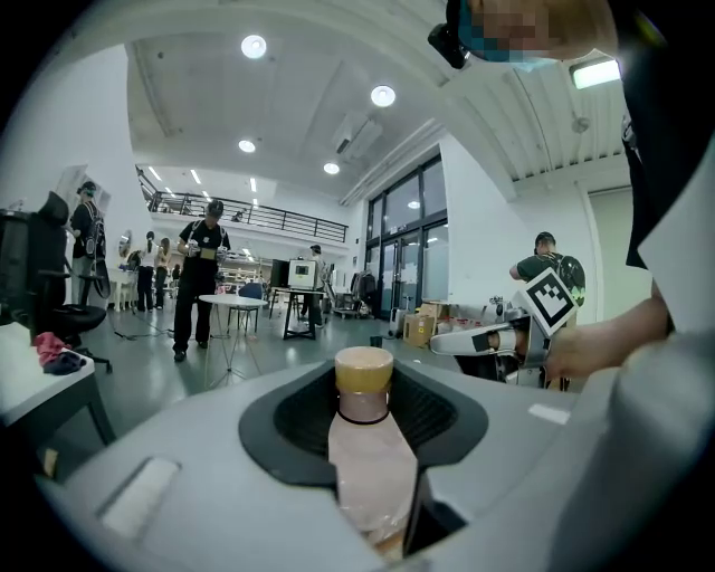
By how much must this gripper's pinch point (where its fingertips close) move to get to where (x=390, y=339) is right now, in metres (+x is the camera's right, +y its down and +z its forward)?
(0.530, 0.938, 2.747)

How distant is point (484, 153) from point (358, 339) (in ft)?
10.072

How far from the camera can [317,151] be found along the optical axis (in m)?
4.641

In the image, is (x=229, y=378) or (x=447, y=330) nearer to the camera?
(x=229, y=378)

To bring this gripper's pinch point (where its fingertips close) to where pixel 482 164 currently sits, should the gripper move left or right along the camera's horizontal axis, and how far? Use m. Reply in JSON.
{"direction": "right", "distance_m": 1.388}

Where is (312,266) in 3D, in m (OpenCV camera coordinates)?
(-0.714, -0.247, 2.464)

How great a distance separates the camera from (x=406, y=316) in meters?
2.816

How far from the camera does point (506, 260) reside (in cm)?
203.0

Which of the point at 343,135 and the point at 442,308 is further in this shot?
the point at 343,135

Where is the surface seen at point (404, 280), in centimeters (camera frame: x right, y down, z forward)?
(117.0, -5.0, 428.6)

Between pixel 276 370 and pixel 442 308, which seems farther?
pixel 442 308

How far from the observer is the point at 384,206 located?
5.246 metres

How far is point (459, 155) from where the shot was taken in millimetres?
2634

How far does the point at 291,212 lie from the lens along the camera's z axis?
557.1 centimetres

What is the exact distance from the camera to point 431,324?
8.292ft

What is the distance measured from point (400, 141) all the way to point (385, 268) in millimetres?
3796

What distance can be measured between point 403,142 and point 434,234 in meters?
2.603

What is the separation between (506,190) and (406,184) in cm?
328.1

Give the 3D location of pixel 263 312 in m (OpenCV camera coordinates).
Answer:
(-2.560, 0.779, 4.069)

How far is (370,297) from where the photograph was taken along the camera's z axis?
4981mm

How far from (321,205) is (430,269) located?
15.973 feet

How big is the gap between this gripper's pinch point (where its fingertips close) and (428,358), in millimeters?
2322

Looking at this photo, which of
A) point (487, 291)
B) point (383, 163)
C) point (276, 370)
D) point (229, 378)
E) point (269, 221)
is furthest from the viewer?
point (269, 221)

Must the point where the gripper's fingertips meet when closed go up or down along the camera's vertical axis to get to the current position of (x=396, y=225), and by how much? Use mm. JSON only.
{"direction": "up", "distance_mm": 1764}

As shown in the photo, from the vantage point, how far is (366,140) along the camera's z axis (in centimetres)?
388.2

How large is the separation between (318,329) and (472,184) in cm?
395.1

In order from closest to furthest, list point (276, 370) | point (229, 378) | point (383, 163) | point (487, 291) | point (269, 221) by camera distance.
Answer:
point (229, 378) < point (276, 370) < point (487, 291) < point (383, 163) < point (269, 221)
